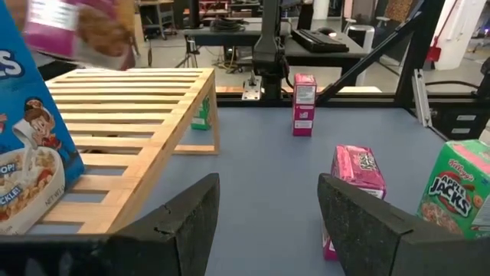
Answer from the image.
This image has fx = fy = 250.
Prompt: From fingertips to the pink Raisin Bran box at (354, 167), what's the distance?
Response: 18.3 cm

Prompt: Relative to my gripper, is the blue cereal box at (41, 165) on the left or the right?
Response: left

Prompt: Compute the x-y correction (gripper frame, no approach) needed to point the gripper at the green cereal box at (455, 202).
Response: right: 23.1 cm and down: 11.0 cm

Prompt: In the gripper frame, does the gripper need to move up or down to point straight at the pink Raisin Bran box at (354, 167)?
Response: down

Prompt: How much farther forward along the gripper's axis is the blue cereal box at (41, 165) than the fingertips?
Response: 3.1 cm

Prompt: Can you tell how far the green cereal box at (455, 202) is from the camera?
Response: 28.5 cm

